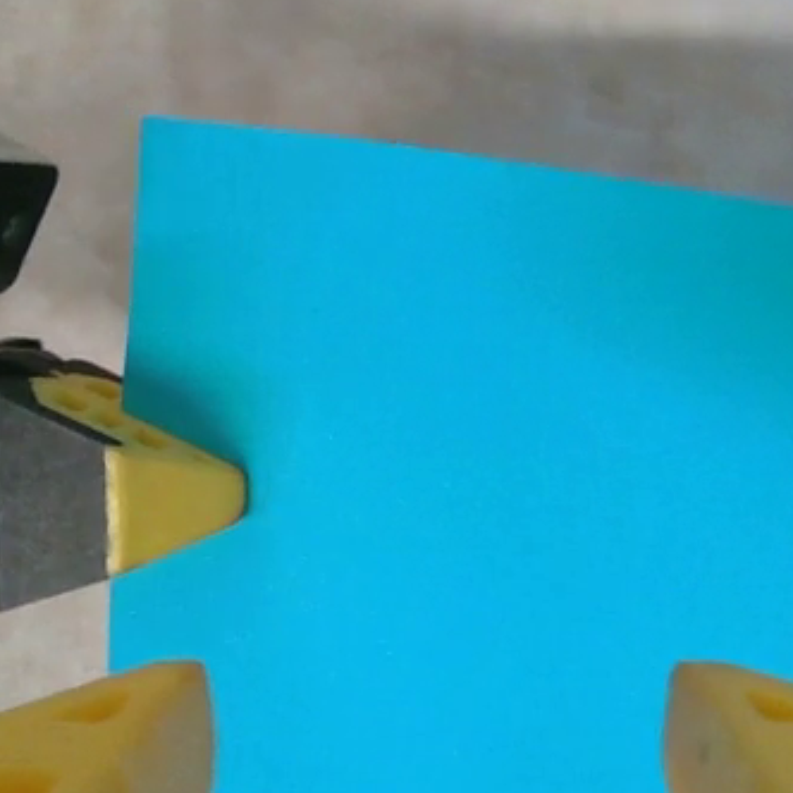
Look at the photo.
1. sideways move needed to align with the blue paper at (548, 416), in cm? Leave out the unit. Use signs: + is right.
+2.5
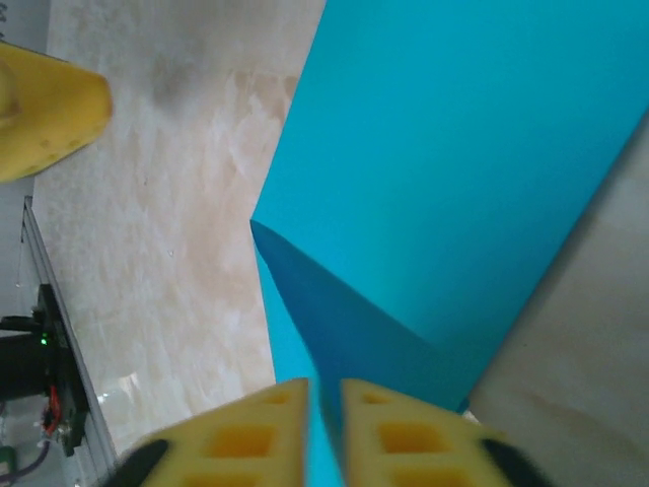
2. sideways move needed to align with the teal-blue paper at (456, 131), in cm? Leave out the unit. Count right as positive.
+3.2
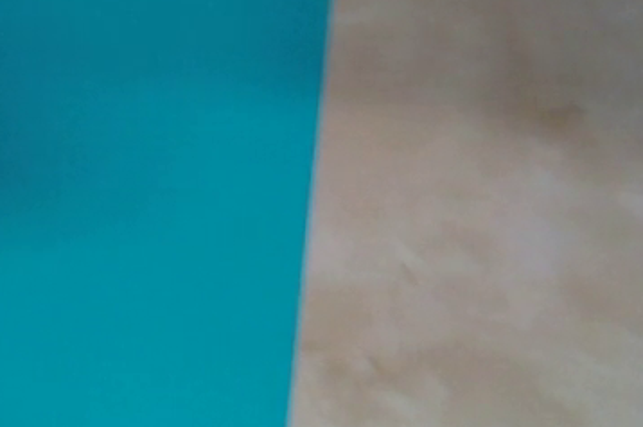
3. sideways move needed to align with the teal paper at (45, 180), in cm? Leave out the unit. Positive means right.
-8.7
